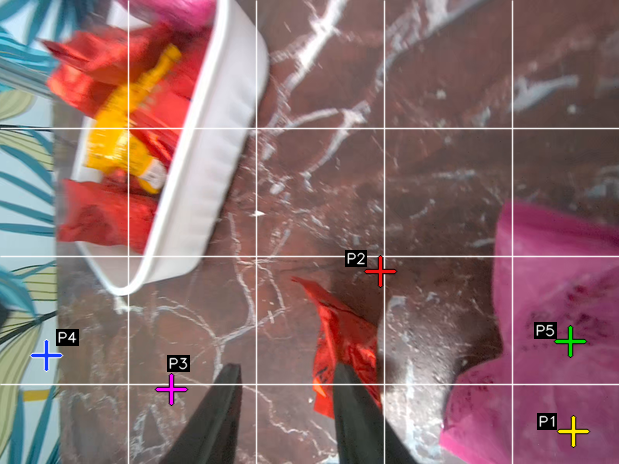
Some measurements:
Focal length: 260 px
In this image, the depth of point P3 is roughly 264 mm.
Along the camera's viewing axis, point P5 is 100 mm out.
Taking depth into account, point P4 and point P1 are 689 mm apart.
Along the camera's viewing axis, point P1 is 96 mm out.
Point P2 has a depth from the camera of 171 mm.
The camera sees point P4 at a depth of 440 mm.
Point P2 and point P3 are 250 mm apart.
